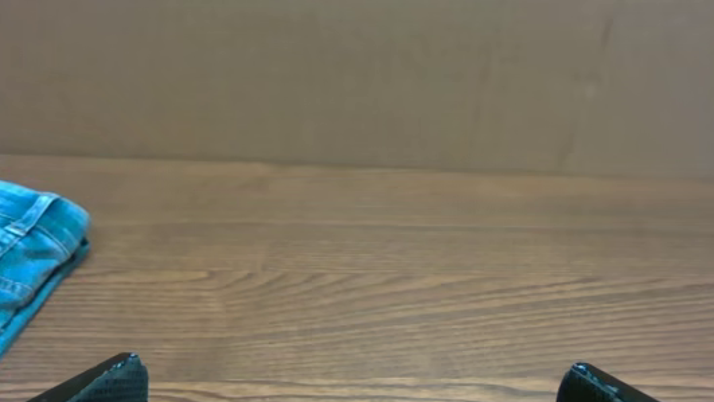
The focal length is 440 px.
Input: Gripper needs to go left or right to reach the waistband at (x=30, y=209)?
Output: left
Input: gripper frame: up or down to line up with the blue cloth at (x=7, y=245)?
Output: down
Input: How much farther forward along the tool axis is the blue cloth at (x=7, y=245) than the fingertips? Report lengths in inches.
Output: 8
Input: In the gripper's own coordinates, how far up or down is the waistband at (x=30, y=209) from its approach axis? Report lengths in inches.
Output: down by 3
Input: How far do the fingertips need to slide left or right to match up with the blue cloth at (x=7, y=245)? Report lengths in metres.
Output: left by 0.25
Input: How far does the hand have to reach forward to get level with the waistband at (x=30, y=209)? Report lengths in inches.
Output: 10
